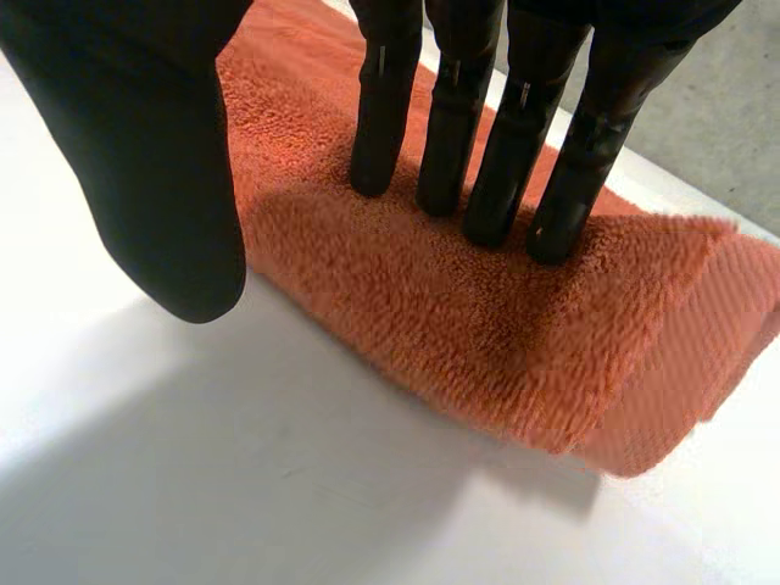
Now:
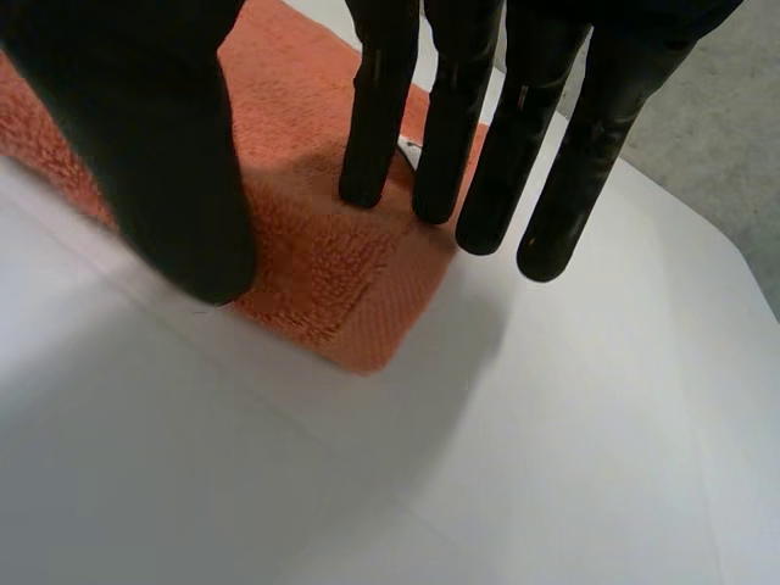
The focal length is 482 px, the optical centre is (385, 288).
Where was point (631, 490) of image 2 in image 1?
out of view
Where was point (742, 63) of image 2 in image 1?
out of view
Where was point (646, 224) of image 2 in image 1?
out of view
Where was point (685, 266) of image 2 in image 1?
out of view
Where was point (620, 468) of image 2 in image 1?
out of view
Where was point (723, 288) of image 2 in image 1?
out of view
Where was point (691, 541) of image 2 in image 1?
out of view
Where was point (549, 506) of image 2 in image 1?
out of view
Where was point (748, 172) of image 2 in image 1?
out of view
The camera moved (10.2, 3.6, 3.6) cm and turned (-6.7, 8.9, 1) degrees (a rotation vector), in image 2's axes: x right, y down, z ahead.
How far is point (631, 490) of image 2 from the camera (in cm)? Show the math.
In image 1: out of view, so can't triangulate
Depth by eye: about 15.3 cm
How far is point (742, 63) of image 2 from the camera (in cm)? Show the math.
In image 1: out of view, so can't triangulate
Depth by eye: about 47.0 cm
